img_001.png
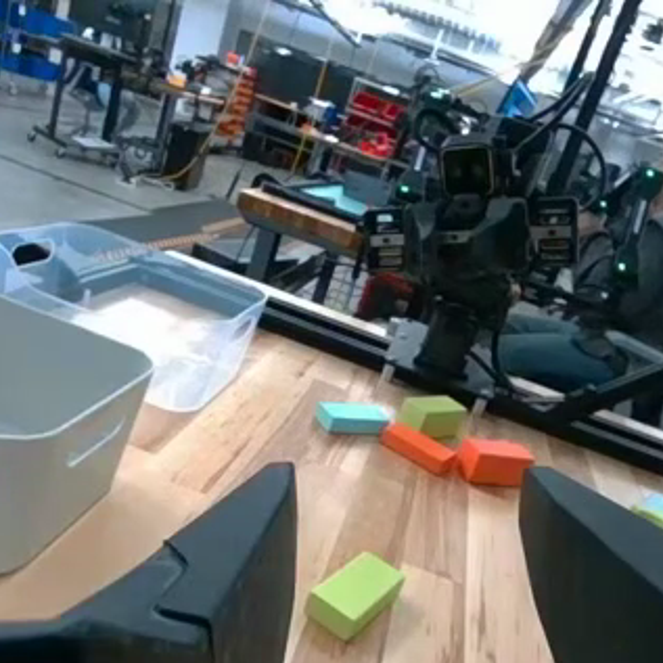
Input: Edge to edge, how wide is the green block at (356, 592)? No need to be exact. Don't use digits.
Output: thirty-two millimetres
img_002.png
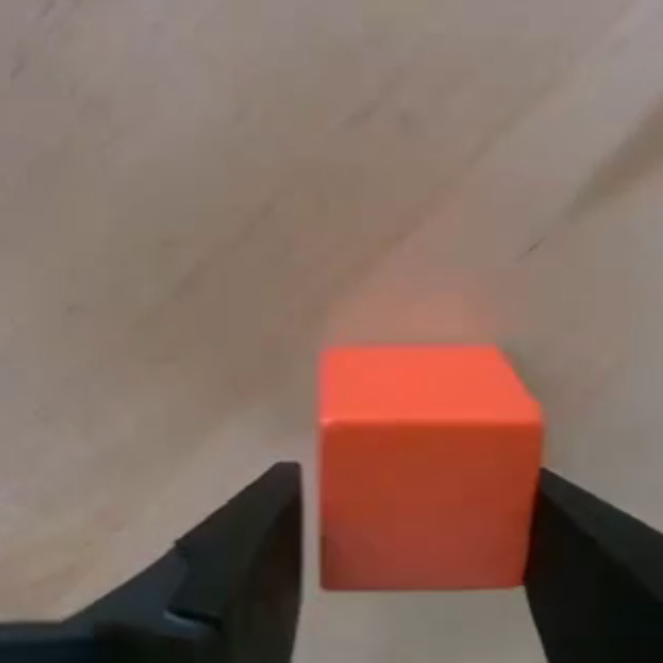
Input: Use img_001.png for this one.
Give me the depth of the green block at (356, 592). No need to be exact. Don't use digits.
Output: three hundred fifty-eight millimetres
